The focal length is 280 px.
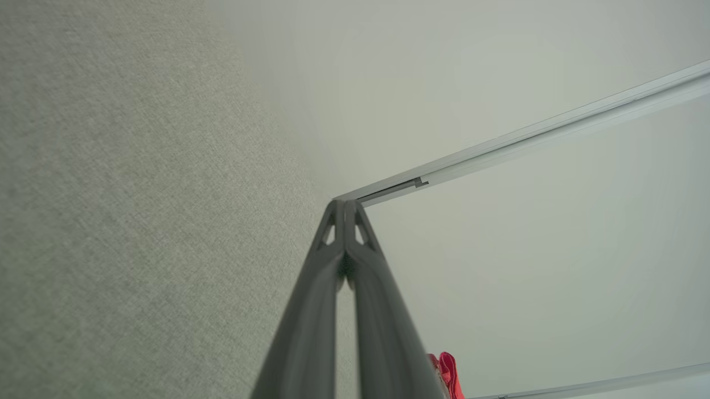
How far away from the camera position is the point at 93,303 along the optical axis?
127 millimetres

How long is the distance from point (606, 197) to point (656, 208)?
14.1cm

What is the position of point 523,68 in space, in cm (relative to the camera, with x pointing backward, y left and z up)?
(-59.0, -36.9, 28.7)

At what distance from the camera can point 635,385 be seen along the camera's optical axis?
966mm

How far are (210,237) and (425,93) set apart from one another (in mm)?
584

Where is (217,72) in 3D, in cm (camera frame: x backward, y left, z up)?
(-28.2, 14.3, 13.3)

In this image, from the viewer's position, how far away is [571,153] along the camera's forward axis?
669 mm

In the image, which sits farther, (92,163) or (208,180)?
(208,180)

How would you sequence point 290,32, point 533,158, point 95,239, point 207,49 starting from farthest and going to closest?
point 533,158, point 290,32, point 207,49, point 95,239

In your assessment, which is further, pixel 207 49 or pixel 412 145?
pixel 412 145

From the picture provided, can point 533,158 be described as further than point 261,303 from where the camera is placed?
Yes

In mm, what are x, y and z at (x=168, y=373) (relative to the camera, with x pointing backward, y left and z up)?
(-149, 101, -95)

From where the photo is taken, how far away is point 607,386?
103.8 centimetres

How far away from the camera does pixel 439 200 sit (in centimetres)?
77.1

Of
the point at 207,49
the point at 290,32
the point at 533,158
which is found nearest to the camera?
the point at 207,49

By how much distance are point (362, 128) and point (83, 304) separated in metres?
0.631

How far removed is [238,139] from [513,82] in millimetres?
610

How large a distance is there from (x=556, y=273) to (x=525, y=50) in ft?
2.137

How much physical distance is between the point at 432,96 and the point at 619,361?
3.904 feet

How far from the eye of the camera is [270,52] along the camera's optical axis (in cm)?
62.7

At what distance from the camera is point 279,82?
0.658 meters

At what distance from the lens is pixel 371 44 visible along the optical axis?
59.9 centimetres

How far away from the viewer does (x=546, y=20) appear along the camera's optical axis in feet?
1.776
